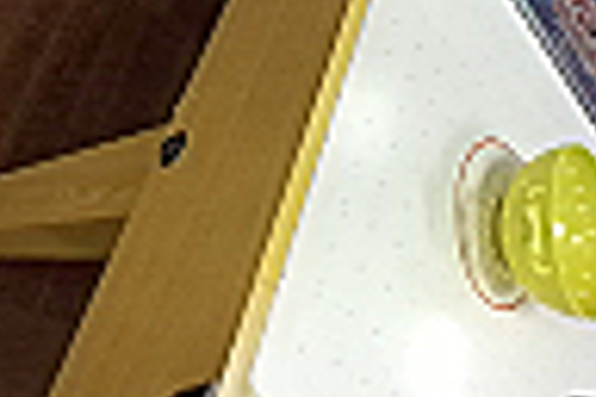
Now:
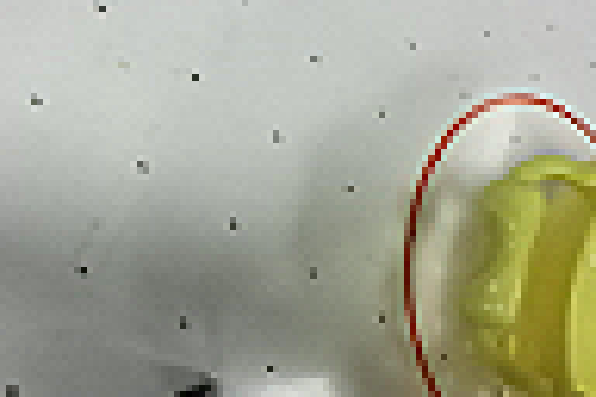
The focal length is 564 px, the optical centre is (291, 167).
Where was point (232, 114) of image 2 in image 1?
[406, 161]
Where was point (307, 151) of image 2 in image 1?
[427, 173]
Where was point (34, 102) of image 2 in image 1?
[355, 162]
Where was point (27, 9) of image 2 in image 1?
[352, 127]
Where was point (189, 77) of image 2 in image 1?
[393, 147]
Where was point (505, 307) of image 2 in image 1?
[506, 231]
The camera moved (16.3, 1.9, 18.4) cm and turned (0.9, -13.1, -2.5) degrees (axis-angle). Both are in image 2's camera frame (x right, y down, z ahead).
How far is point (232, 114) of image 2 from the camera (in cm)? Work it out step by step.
Match in image 1: (406, 161)
Lens distortion: small
With the camera's turn undone = (406, 161) rotated by (-0.9, 13.1, 2.5) degrees = (549, 178)
Shift in x = 549 − 232 = 317 px
Pixels from centre = 549 − 291 = 258 px
Depth = (focal length × move right − pixels from centre × move ahead) / shift = (564 × 16.3 − 258 × 18.4) / 317 = (9193.2 − 4747.2) / 317 = 4446 / 317 = 14.0 cm
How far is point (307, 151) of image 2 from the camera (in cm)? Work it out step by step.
Match in image 1: (427, 173)
Lens distortion: small
With the camera's turn undone = (427, 173) rotated by (-0.9, 13.1, 2.5) degrees = (574, 192)
Shift in x = 574 − 307 = 267 px
Pixels from centre = 574 − 291 = 283 px
Depth = (focal length × move right − pixels from centre × move ahead) / shift = (564 × 16.3 − 283 × 18.4) / 267 = (9193.2 − 5207.2) / 267 = 3986 / 267 = 14.9 cm
